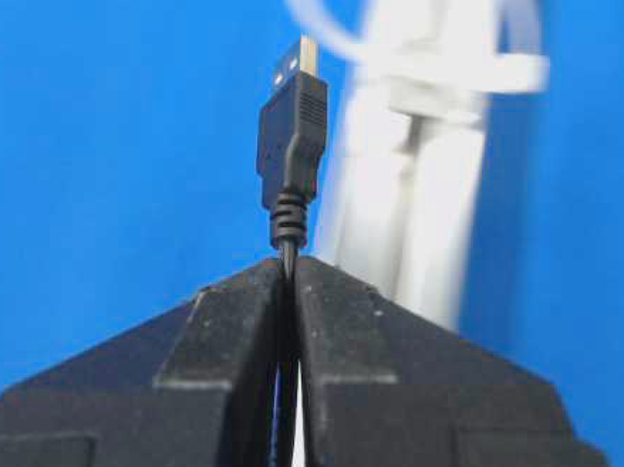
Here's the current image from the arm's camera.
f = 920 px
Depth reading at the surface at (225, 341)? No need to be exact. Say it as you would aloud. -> One hundred twelve millimetres
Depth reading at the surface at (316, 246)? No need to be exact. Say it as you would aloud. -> Two hundred twenty-nine millimetres
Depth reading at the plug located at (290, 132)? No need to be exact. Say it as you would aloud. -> One hundred forty-eight millimetres
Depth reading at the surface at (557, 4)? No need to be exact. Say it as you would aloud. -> Two hundred sixty-eight millimetres
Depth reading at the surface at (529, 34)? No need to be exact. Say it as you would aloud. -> Two hundred sixty-three millimetres
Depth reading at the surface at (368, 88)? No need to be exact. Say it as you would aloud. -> Two hundred twenty millimetres
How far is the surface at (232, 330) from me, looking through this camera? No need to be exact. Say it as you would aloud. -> One hundred sixteen millimetres
